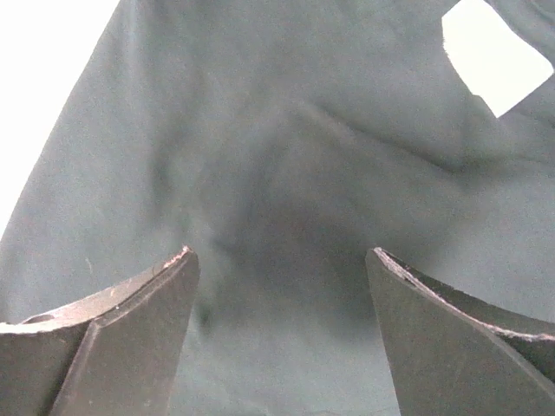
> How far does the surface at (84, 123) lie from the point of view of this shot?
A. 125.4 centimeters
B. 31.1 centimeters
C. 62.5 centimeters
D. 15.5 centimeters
D. 15.5 centimeters
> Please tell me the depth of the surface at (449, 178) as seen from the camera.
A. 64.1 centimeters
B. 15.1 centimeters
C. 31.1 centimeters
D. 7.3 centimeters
B. 15.1 centimeters
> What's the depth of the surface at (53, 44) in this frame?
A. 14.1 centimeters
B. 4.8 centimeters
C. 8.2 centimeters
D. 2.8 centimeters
A. 14.1 centimeters
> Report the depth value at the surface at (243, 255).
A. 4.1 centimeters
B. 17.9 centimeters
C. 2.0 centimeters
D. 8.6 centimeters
B. 17.9 centimeters
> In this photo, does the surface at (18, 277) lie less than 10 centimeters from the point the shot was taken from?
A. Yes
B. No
B. No
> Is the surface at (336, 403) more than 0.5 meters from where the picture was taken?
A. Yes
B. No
B. No
